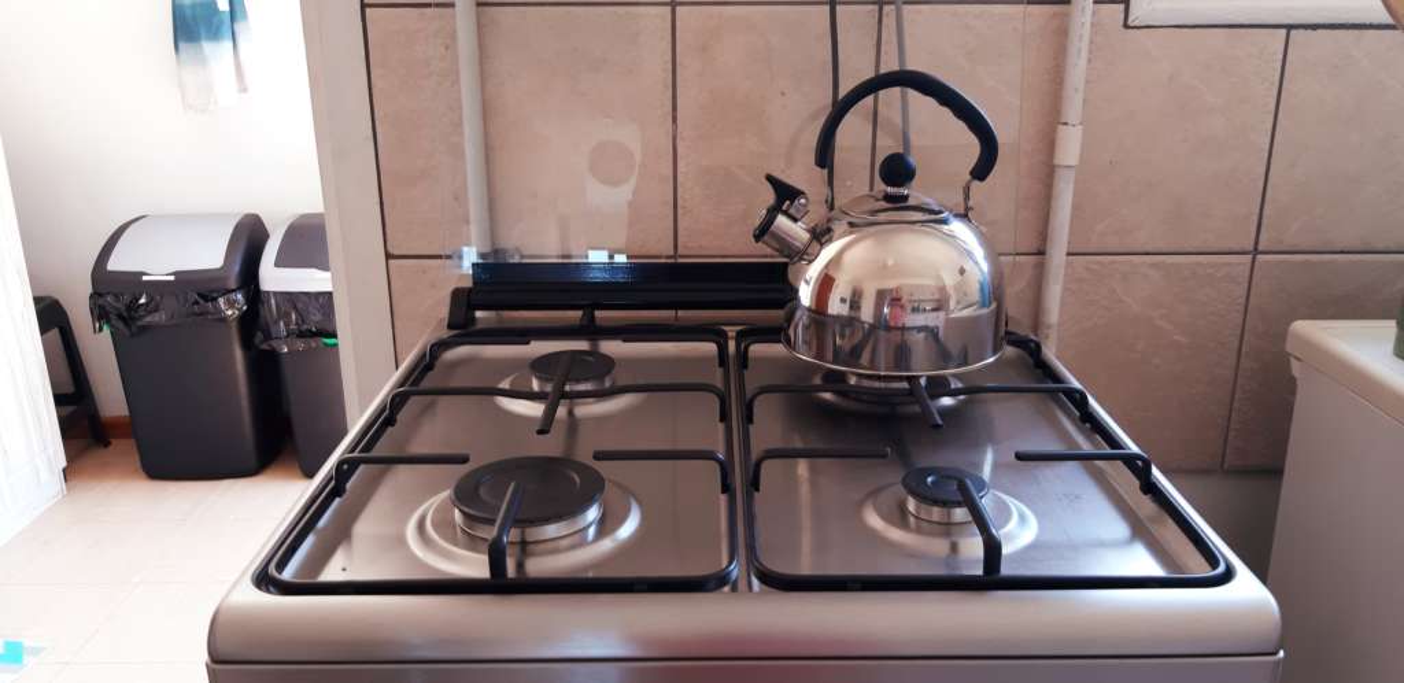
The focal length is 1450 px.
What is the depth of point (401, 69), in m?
1.390
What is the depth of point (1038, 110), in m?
1.390
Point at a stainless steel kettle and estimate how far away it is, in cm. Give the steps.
Pixel: (890, 259)
Opposite edges: (887, 73), (893, 375)
Span in the image = sqrt((893 - 887)**2 + (375 - 73)**2) = 302 px
Actual span ~ 25.0 cm
Distance = focal length * actual span / span in the image = 1450 * 25.0 / 302 = 120.0 cm
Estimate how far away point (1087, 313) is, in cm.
143.9
